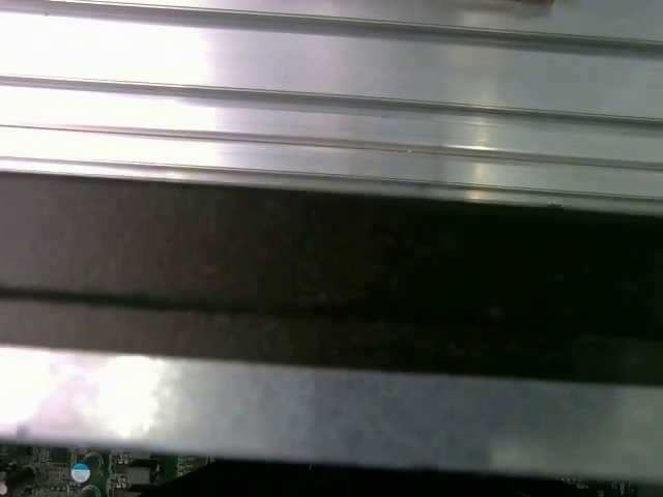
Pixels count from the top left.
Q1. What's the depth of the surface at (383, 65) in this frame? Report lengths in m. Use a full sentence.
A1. In camera coordinates, the surface at (383, 65) has a depth of 0.204 m.

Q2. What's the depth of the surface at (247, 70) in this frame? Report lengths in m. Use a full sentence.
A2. In camera coordinates, the surface at (247, 70) has a depth of 0.203 m.

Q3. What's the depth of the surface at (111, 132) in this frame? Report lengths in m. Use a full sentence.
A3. In camera coordinates, the surface at (111, 132) has a depth of 0.204 m.

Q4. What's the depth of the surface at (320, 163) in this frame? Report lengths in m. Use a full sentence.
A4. In camera coordinates, the surface at (320, 163) has a depth of 0.205 m.

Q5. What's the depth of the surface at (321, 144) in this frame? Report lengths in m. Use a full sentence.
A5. In camera coordinates, the surface at (321, 144) has a depth of 0.205 m.

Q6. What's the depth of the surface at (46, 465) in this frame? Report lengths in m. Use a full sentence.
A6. In camera coordinates, the surface at (46, 465) has a depth of 0.173 m.

